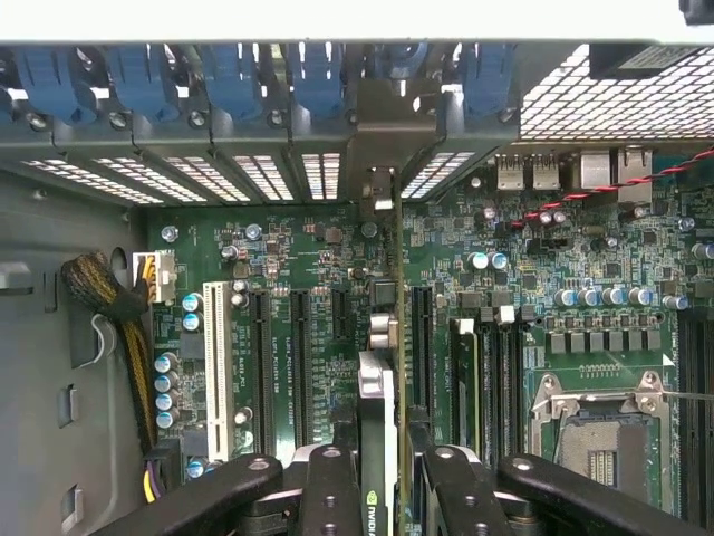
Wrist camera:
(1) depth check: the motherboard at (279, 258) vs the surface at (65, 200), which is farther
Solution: the motherboard at (279, 258)
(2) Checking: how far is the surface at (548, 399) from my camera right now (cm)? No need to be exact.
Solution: 23 cm
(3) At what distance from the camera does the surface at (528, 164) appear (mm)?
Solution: 215 mm
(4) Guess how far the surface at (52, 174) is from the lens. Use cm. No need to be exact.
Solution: 14 cm
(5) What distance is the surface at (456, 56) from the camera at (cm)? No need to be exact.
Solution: 11 cm
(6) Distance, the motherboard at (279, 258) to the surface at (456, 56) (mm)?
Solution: 137 mm
